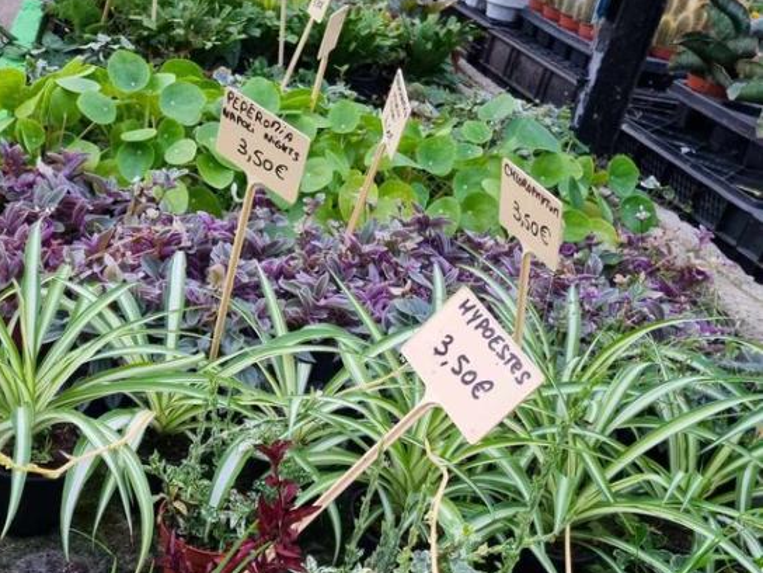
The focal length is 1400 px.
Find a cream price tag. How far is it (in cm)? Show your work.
Pixel: (471, 365)
Edges: (438, 311), (504, 419)
Size in pixels = sqrt((504 - 438)^2 + (419 - 311)^2) = 127 px
True size: about 10.0 cm
Depth = focal length * true size / size in pixels = 1400 * 10.0 / 127 = 110.2 cm
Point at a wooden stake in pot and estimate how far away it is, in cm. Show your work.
Pixel: (260, 166)
Edges: (212, 360), (265, 110)
Size in pixels = sqrt((265 - 212)^2 + (360 - 110)^2) = 256 px
True size: about 25.6 cm
Depth = focal length * true size / size in pixels = 1400 * 25.6 / 256 = 140.0 cm
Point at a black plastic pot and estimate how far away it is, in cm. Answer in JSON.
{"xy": [30, 503], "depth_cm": 135.0}
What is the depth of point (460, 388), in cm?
110.9
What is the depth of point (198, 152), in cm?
191.4
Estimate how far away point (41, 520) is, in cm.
137.1
